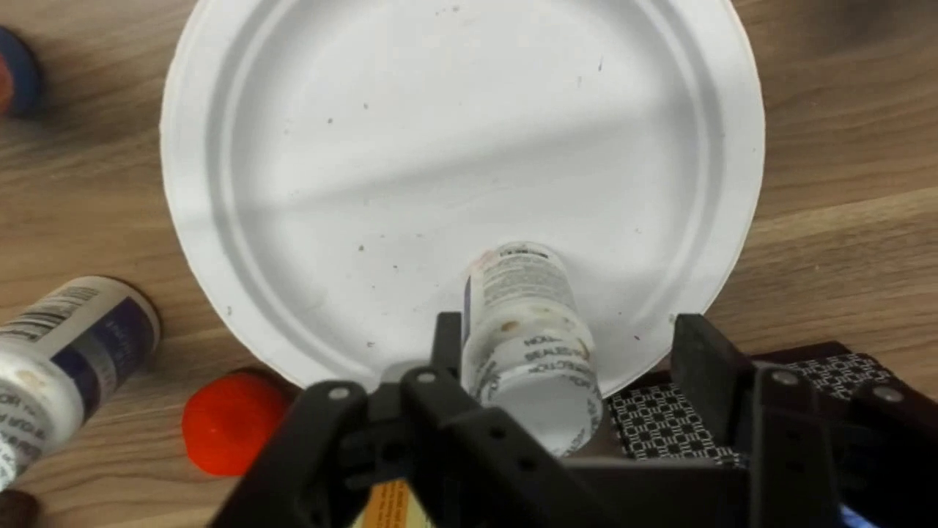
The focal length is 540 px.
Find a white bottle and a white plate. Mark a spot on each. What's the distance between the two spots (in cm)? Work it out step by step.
White bottle: at (76, 342), depth ≈ 19.8 cm
White plate: at (405, 133), depth ≈ 20.7 cm
Gap across the image ≈ 14.4 cm
Depth gap = 20.7 - 19.8 = 0.9 cm
Straight-line distance = √(gap across the image² + depth gap²) = √(14.4² + 0.9²) = 14.4 cm
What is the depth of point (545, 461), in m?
0.09
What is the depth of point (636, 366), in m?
0.23
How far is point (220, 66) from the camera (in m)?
0.18
